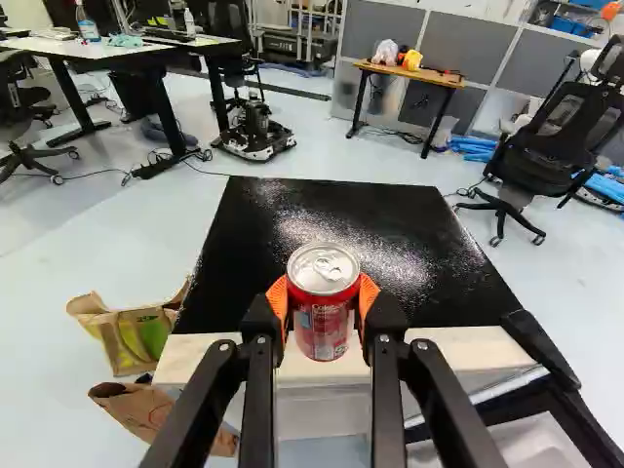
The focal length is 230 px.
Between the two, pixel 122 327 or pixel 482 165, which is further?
pixel 482 165

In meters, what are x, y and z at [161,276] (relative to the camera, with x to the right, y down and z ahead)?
(-0.831, 0.169, 1.204)

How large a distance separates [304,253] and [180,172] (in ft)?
6.897

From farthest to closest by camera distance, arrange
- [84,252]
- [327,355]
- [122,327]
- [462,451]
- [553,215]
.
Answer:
1. [553,215]
2. [84,252]
3. [122,327]
4. [327,355]
5. [462,451]

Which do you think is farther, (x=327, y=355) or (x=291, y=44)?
(x=291, y=44)

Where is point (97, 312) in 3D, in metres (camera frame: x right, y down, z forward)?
(-0.796, 0.243, 0.809)

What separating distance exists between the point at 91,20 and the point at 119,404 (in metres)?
2.153

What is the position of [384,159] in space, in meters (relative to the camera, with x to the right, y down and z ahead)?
(0.664, -0.887, 2.443)

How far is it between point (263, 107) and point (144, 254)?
5.061 ft

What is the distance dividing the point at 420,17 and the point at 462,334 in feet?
10.424

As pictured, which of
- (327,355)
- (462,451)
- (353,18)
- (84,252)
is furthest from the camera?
(353,18)

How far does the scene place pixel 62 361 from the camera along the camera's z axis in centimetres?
88.4

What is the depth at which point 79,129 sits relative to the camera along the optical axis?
7.003 feet

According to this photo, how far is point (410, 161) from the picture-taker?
8.136ft

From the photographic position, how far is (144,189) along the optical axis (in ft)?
5.500

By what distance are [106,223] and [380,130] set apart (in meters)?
2.959

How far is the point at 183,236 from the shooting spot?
1.407 metres

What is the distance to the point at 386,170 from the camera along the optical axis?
228.6 centimetres

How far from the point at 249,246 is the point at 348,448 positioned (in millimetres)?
869

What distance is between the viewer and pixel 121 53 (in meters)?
1.231

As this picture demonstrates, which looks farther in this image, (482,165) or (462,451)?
(482,165)

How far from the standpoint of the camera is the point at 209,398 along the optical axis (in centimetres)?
10.0

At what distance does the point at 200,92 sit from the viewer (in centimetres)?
330.7
